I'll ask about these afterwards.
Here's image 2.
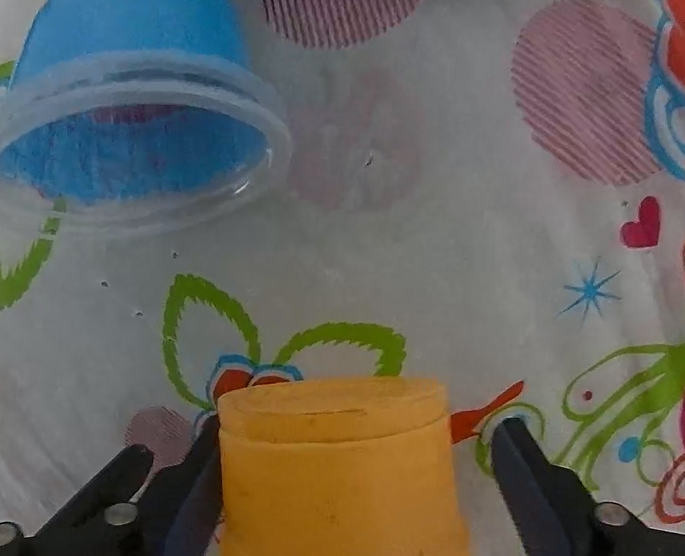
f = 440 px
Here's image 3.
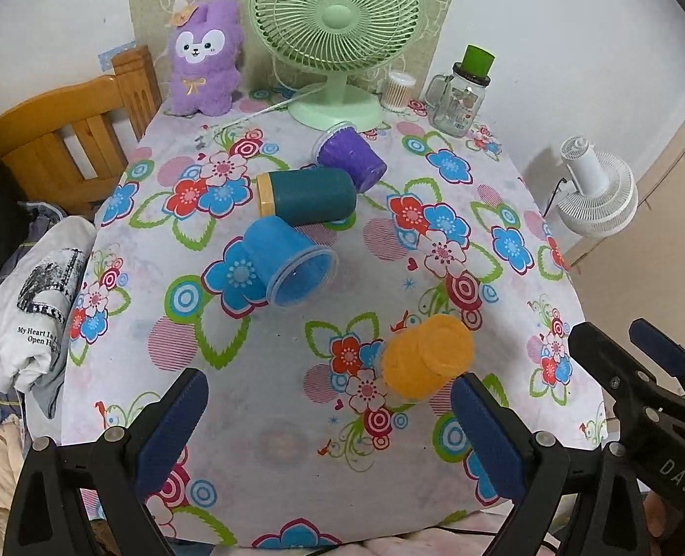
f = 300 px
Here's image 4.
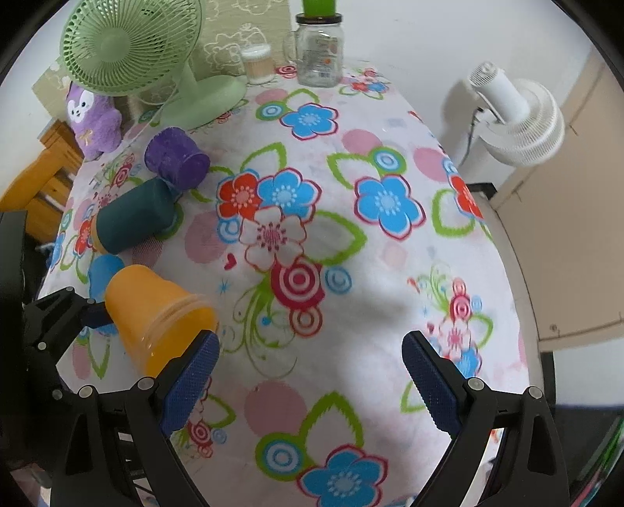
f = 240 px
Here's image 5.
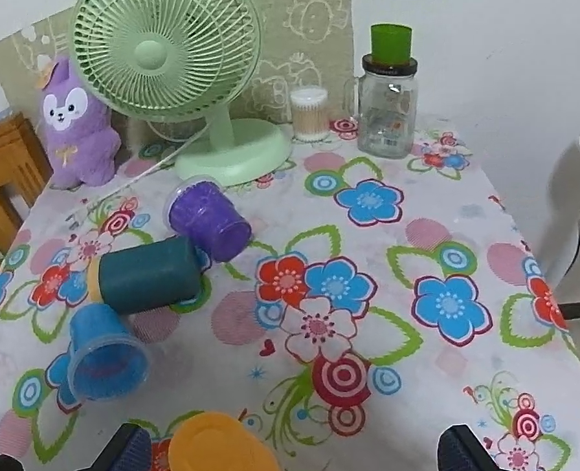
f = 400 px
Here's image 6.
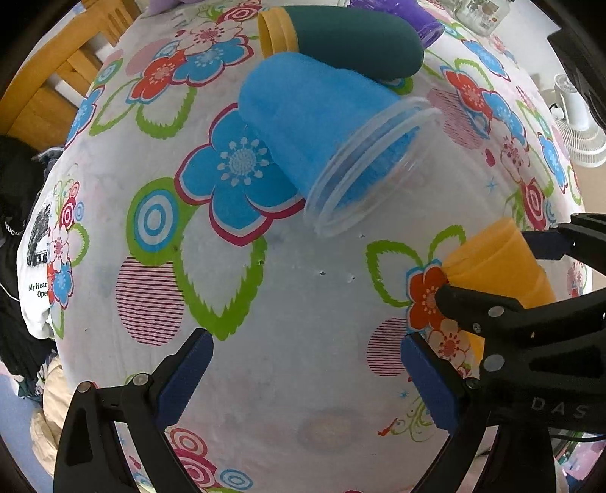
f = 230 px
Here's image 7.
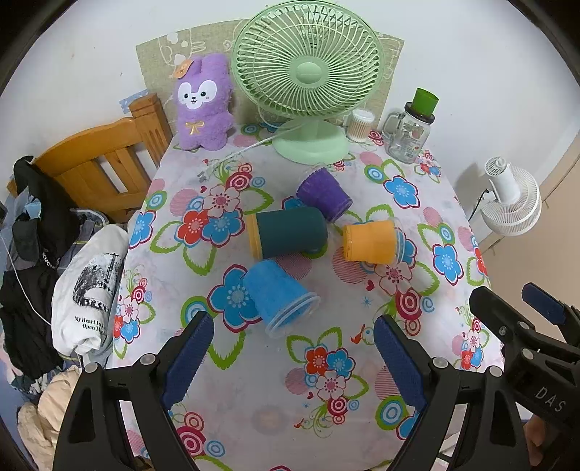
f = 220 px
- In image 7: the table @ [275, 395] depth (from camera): 25.0 centimeters
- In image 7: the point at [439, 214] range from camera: 40.0 centimeters
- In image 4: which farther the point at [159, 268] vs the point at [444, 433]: The point at [159, 268]
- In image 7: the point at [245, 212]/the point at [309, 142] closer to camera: The point at [245, 212]
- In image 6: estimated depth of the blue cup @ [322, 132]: 7.0 centimeters
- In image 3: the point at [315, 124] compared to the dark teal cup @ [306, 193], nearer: The dark teal cup @ [306, 193]
